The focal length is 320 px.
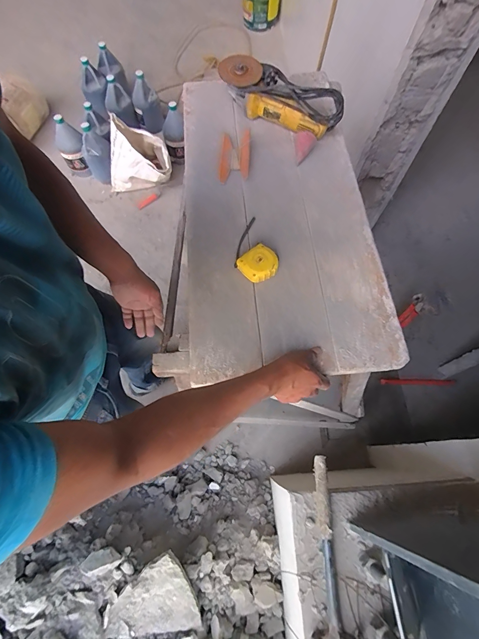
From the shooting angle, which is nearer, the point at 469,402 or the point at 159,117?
the point at 469,402

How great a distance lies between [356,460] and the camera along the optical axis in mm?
1228

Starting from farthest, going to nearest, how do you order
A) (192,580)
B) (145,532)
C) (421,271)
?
(421,271), (145,532), (192,580)

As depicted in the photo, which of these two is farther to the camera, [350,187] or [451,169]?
[451,169]

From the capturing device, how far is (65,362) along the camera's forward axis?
1.158 ft

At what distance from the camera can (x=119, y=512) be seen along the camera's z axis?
1.051m

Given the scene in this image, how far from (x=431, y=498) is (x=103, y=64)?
2.428 m

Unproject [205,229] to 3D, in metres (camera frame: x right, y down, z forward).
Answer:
(-0.074, -0.195, 0.696)

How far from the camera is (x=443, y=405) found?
54.60 inches

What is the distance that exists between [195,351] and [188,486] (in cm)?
79.3

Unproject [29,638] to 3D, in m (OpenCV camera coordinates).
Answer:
(-0.533, 0.808, 0.816)

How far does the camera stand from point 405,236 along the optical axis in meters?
1.691

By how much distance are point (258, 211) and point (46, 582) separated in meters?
1.073

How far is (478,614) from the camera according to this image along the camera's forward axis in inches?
17.54

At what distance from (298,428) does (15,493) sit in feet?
3.972

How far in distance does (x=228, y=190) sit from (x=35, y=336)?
556 mm

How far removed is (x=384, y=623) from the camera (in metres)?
0.563

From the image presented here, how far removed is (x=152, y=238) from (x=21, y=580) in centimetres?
135.2

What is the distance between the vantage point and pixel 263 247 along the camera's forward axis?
0.629 m

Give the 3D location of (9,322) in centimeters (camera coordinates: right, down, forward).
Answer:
(-16.9, 0.2, 23.6)

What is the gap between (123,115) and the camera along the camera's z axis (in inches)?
68.09

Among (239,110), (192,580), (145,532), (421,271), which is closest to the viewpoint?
(239,110)

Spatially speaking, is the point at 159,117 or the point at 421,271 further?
the point at 159,117
